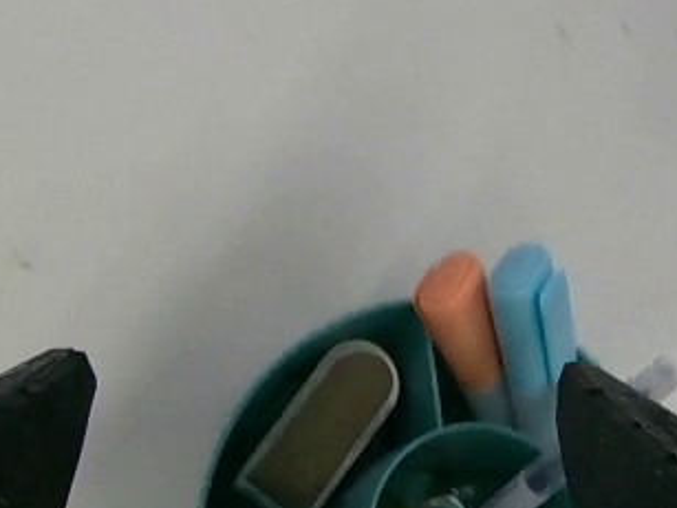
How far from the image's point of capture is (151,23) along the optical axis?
0.402 meters

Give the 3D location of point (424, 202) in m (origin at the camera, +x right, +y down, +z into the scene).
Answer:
(0.039, -0.023, 0.395)

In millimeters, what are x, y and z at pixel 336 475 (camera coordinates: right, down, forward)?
(-1, 72, 278)

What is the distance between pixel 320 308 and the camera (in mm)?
368

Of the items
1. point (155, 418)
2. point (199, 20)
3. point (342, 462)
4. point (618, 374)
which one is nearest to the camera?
point (342, 462)

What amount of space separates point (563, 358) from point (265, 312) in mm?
144

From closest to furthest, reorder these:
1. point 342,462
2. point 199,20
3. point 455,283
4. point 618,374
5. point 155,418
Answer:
point 455,283 → point 342,462 → point 155,418 → point 618,374 → point 199,20

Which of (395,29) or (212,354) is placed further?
(395,29)

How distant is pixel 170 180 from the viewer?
1.235 ft

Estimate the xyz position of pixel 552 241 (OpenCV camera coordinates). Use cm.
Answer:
(9.9, -0.5, 39.9)

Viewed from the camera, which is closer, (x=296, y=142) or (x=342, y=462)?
(x=342, y=462)

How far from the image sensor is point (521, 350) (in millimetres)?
252

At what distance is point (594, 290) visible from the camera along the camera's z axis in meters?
0.394

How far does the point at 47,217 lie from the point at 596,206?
0.248m

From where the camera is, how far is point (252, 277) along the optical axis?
0.367 meters

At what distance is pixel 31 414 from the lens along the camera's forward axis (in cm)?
12.6

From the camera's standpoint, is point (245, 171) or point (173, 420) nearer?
point (173, 420)

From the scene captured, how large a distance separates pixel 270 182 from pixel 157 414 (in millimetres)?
112

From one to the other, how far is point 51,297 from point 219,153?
9.5cm

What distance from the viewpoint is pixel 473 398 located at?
0.268m

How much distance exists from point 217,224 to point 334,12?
0.125 metres

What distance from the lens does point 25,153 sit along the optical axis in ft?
1.210

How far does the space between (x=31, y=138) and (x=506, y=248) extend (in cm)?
21.3
